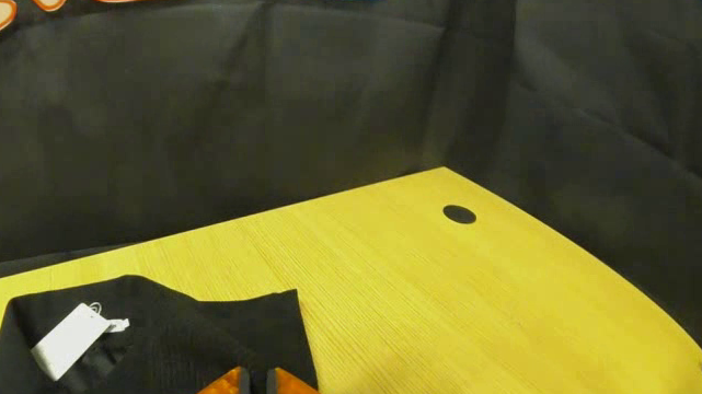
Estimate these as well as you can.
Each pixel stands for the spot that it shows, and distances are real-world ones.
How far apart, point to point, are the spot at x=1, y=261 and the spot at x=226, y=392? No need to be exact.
45 centimetres
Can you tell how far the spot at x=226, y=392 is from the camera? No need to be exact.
10 centimetres
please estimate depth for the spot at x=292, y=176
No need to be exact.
52 centimetres
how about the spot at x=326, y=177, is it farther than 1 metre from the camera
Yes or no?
no
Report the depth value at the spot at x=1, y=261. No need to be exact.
28 centimetres
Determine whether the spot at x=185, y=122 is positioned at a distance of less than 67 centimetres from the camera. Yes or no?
yes
